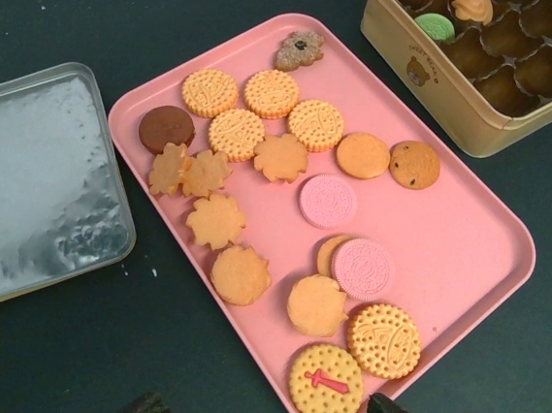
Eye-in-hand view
Query: Taking the orange cookie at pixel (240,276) as the reference point, is the pink tray at pixel (457,238) to the right or to the left in the picture?
Result: right
Query: Would the robot find the orange cookie too wide for its fingers, which open to 2 cm?
Result: yes
